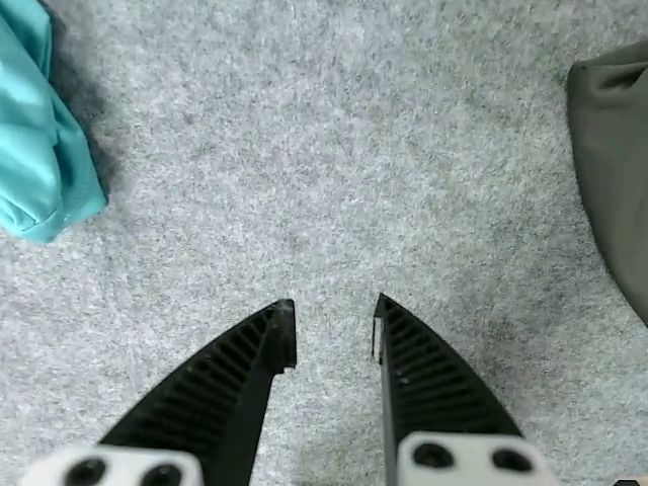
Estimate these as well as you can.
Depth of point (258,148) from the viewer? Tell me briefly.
Estimated at 19.8 centimetres.
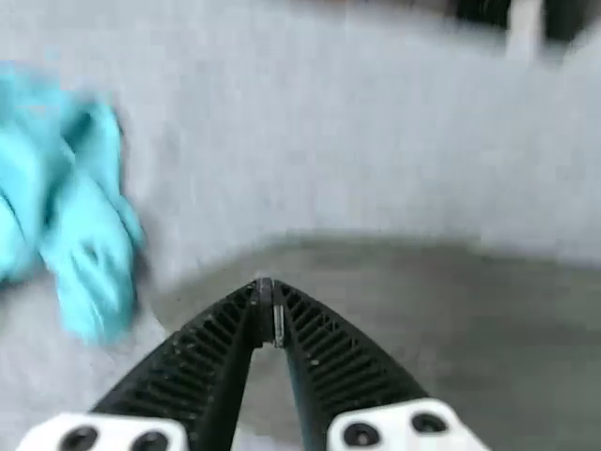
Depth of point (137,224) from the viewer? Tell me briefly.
Estimated at 30.5 centimetres.
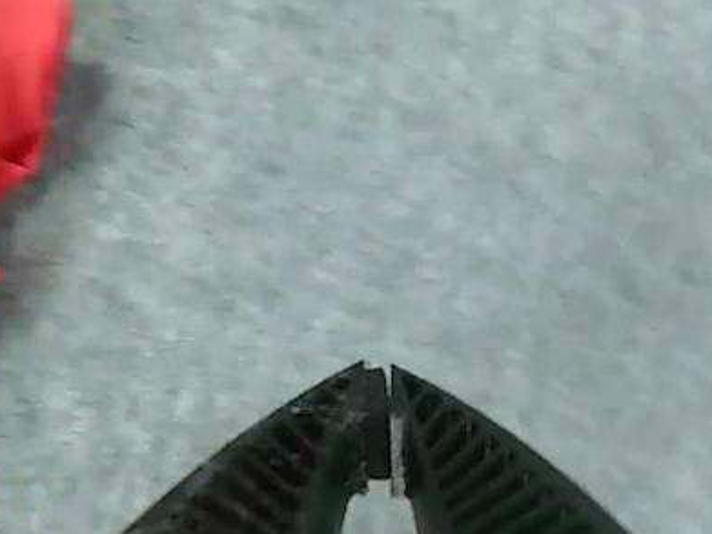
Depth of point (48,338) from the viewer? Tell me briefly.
Estimated at 28.6 centimetres.
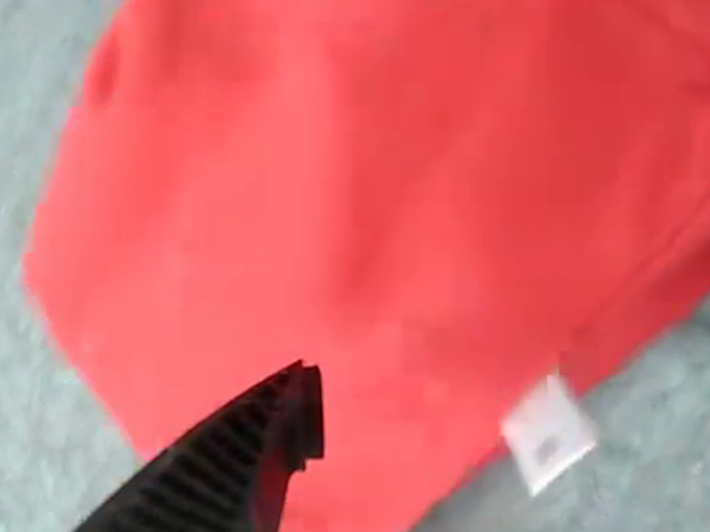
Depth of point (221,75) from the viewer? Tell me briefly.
Estimated at 19.6 centimetres.
